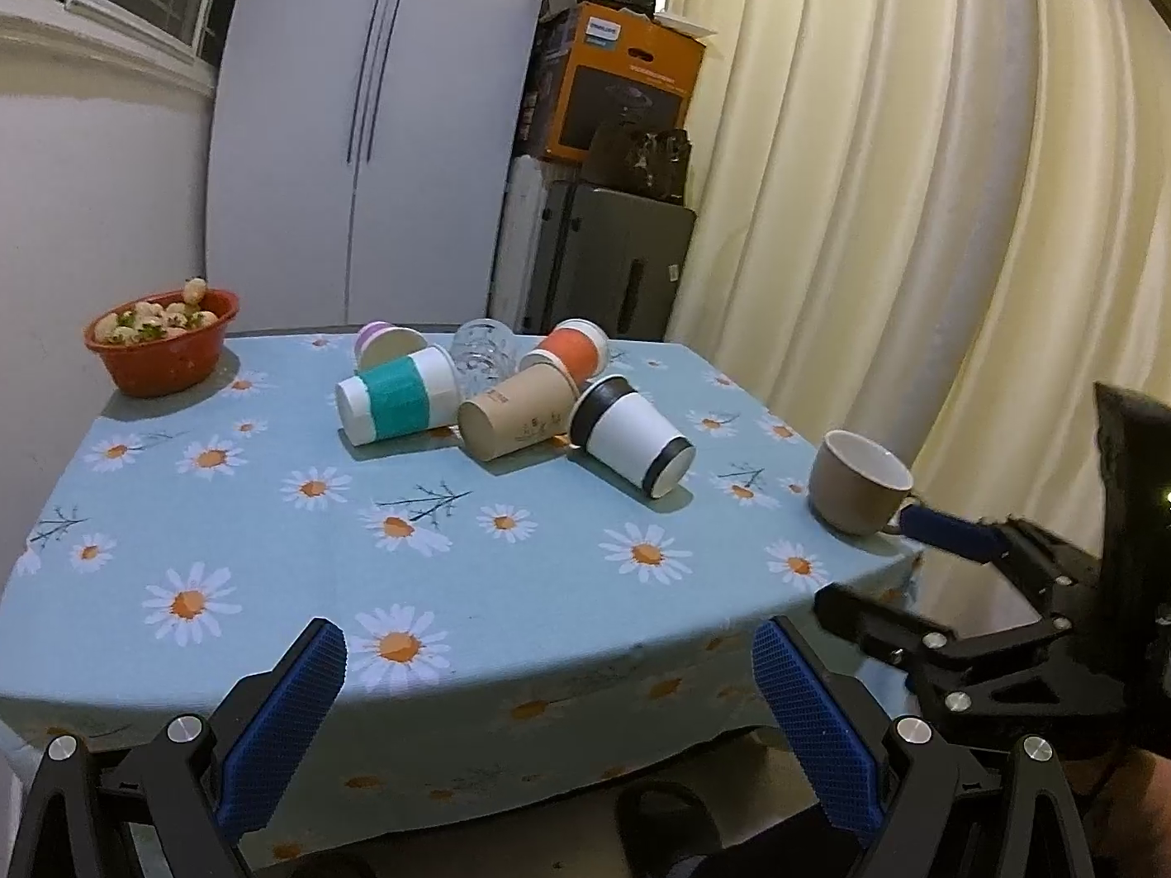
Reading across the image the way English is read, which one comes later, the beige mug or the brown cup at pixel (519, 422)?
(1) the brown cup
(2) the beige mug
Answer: 2
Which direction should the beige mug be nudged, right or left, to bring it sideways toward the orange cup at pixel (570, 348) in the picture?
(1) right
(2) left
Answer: 2
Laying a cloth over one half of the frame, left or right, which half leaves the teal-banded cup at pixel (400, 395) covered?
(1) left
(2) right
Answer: 1
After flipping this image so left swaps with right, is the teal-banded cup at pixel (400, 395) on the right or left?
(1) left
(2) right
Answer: 2
